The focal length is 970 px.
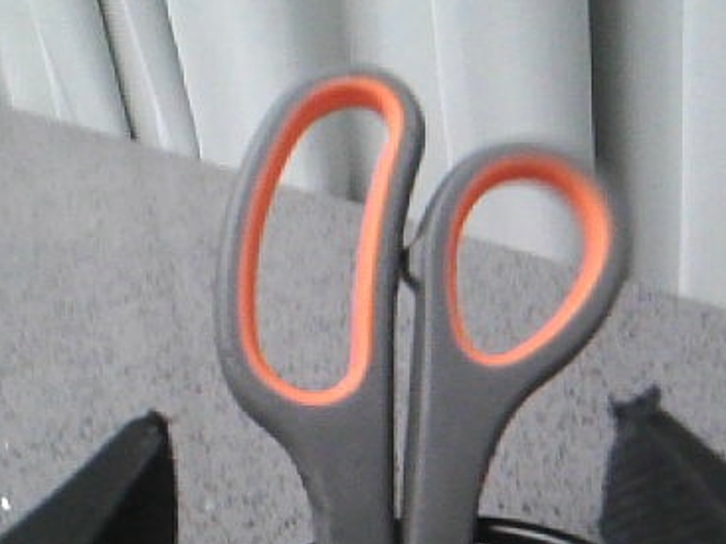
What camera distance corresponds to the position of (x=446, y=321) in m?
0.178

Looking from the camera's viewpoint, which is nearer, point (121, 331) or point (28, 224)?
point (121, 331)

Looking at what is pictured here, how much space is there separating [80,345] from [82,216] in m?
0.130

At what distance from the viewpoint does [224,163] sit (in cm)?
55.0

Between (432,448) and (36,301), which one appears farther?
(36,301)

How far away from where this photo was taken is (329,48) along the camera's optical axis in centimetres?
44.2

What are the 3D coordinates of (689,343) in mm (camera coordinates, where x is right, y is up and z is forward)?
(124, -27, 371)

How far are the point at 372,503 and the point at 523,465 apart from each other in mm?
169

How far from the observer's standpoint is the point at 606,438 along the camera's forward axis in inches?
13.35

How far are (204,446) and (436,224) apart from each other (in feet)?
0.632

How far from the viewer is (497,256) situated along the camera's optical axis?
17.24 inches

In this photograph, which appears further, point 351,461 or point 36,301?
point 36,301

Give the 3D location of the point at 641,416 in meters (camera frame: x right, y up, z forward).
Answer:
(0.031, -0.016, 0.109)

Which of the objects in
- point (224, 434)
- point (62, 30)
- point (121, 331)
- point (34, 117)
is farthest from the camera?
point (34, 117)

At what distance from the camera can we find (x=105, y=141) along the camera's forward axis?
621mm

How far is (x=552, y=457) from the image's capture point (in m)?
0.332

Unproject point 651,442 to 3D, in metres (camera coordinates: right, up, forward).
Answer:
(0.030, -0.017, 0.100)

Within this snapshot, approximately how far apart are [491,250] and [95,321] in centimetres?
17.8

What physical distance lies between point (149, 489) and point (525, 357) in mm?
98

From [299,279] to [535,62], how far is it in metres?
0.153

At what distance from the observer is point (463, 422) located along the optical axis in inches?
6.90

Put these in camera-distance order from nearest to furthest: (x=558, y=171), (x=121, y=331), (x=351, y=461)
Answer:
(x=351, y=461) → (x=558, y=171) → (x=121, y=331)

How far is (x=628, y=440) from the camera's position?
10.6cm
